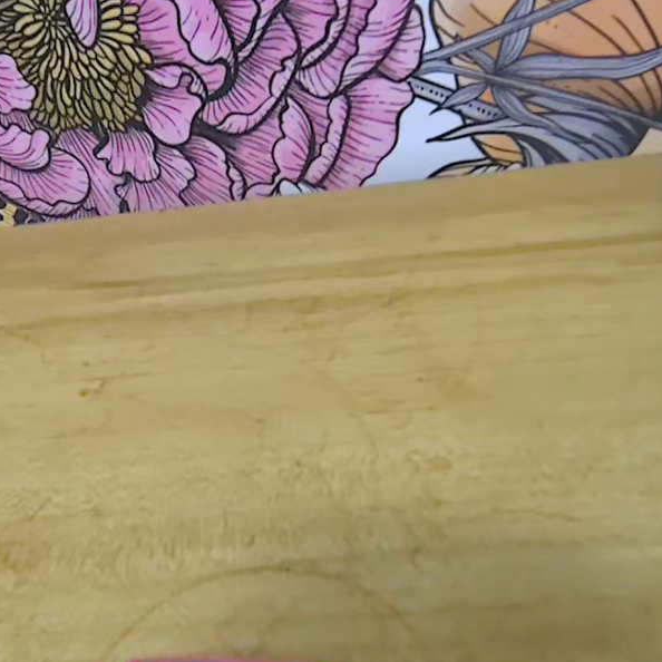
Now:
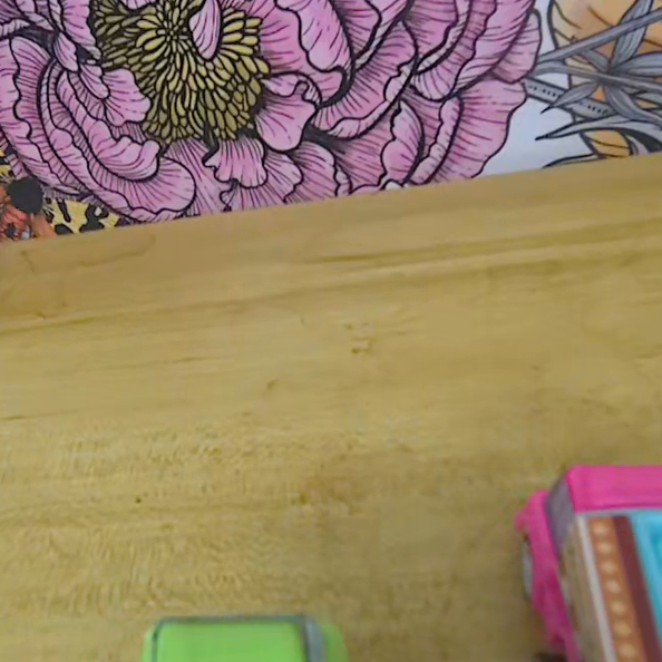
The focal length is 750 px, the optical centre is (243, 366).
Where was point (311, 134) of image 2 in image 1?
[200, 128]
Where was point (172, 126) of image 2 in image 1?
[59, 116]
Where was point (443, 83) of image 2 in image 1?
[328, 79]
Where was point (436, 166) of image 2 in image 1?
[328, 166]
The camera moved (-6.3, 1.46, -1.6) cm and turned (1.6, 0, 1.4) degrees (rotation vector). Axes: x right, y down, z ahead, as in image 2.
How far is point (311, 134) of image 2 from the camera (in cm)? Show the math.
Match in image 1: (200, 128)
Lens distortion: small, but non-square pixels can throw off triangulation
Depth ≈ 41.3 cm
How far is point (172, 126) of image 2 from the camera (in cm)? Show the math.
Match in image 1: (59, 116)
Lens distortion: small, but non-square pixels can throw off triangulation
Depth ≈ 43.2 cm
